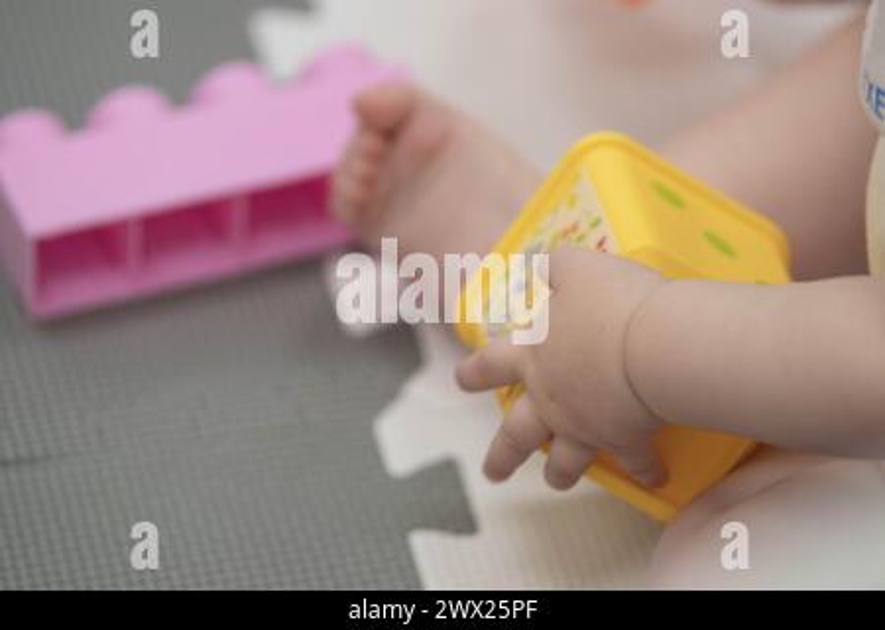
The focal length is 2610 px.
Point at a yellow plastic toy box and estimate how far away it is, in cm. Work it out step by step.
Position in the image: (653, 239)
Edges: (606, 132), (689, 499)
Span in the image = sqrt((689 - 606)^2 + (499 - 132)^2) = 376 px
Actual span: about 12.5 cm
Depth = focal length * actual span / span in the image = 2610 * 12.5 / 376 = 86.8 cm
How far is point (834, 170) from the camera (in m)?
0.915
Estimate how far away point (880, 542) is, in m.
0.820
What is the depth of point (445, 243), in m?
0.950
